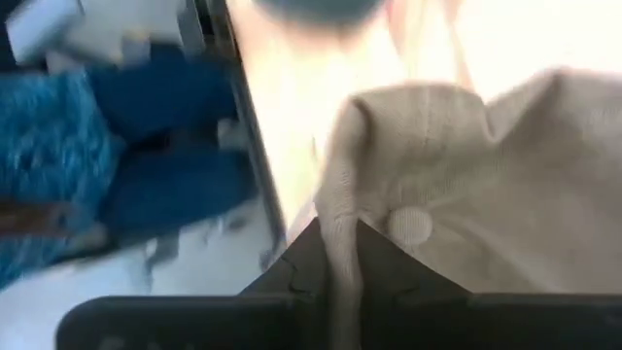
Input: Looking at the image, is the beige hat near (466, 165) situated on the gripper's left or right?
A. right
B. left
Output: A
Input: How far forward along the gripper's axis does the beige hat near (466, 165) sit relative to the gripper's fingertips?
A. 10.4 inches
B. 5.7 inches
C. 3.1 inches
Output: C
